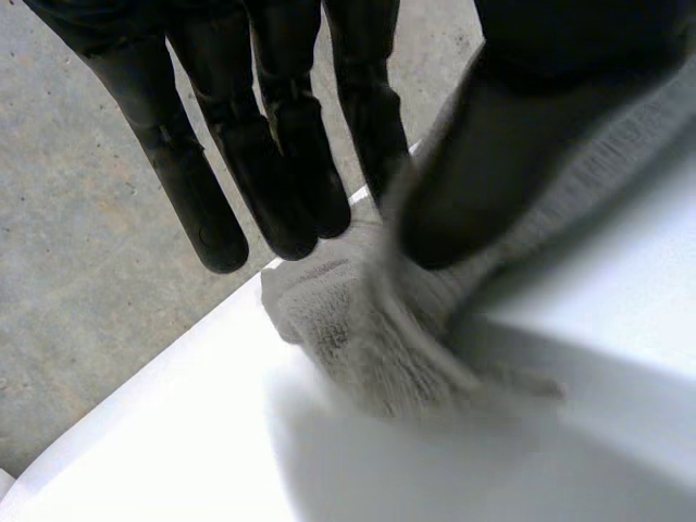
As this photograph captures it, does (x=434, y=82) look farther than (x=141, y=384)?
Yes

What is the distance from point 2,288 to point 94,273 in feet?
0.28

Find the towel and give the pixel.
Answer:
(359, 325)

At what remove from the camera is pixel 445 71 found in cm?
61.6

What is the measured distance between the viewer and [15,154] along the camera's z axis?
1.437 feet

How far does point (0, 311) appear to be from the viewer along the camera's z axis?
0.44m

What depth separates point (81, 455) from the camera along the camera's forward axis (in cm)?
37.8

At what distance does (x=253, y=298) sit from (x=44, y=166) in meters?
0.26

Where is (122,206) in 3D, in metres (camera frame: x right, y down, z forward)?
(-0.255, -0.066, 0.478)

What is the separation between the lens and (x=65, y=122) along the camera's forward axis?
0.45 meters

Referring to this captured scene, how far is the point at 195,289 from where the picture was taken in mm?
513

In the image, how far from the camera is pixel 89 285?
0.47 meters

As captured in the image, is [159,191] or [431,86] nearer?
[159,191]

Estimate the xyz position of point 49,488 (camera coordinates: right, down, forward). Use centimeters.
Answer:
(-25.1, 18.8, 35.5)

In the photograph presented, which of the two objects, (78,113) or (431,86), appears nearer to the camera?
(78,113)

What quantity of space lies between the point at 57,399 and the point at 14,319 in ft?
0.33

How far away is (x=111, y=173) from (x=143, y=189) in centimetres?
3.6

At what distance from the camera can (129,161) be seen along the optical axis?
477 mm
